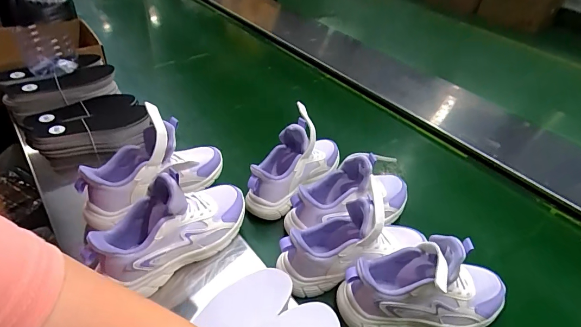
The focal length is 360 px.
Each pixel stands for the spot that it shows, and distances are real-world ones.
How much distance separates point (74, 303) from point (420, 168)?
78.6 cm

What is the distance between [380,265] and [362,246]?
0.127 ft

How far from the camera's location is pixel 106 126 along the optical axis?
28.25 inches

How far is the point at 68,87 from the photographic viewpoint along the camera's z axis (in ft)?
2.562

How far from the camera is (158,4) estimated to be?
1954mm

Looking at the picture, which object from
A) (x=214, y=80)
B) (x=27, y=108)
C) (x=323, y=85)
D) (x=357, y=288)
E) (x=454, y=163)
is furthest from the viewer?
(x=214, y=80)

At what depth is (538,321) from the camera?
0.549 meters

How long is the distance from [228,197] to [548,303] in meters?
0.543

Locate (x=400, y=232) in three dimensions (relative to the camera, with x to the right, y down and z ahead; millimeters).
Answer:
(186, 117, 606)

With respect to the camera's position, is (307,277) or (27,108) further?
(27,108)

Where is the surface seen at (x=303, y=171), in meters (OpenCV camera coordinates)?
(0.025, 0.016, 0.676)

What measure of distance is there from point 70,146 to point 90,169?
0.204 m

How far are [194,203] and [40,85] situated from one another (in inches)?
18.98

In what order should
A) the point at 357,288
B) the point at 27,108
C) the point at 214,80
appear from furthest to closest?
the point at 214,80, the point at 27,108, the point at 357,288

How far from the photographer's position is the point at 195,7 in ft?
5.137

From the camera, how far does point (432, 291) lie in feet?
1.553

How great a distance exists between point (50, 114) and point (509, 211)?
94.2 centimetres

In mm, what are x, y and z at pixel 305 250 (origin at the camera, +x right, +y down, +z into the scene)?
(22, 124, 512)

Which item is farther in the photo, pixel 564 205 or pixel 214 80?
pixel 214 80

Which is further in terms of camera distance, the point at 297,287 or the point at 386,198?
the point at 386,198

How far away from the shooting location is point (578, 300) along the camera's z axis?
1.896ft

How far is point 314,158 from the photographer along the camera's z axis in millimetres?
696

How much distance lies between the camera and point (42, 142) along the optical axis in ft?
2.237
